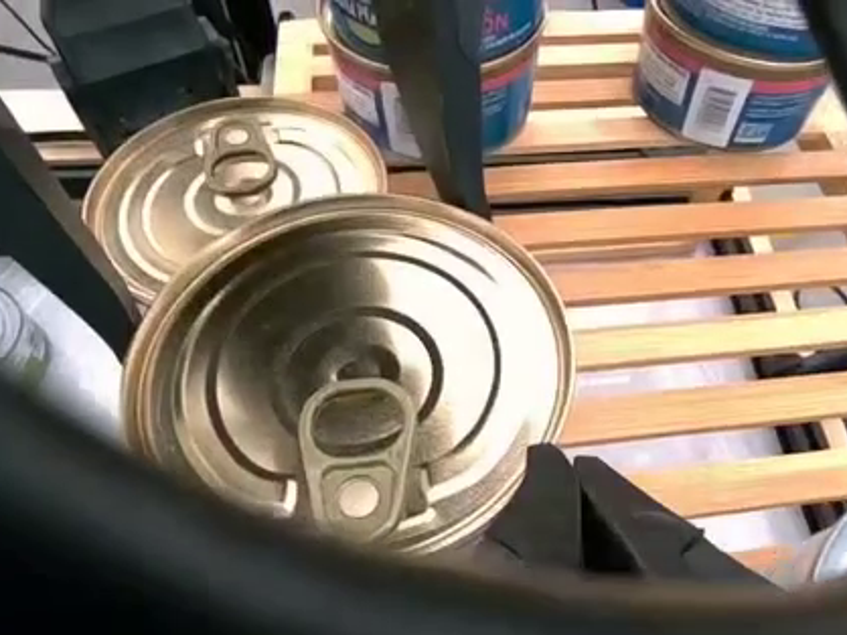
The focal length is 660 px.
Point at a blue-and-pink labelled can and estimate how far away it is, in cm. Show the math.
Pixel: (732, 100)
Edge pixels: (639, 57), (804, 119)
Apparent size = √((804 - 639)² + (119 - 57)²) = 176 px
Physical size ≈ 7.1 cm
Distance from the camera = focal length × physical size / apparent size = 660 × 7.1 / 176 = 26.6 cm
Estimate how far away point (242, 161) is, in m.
0.198
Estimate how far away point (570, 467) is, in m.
0.100
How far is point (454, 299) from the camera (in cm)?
13.7
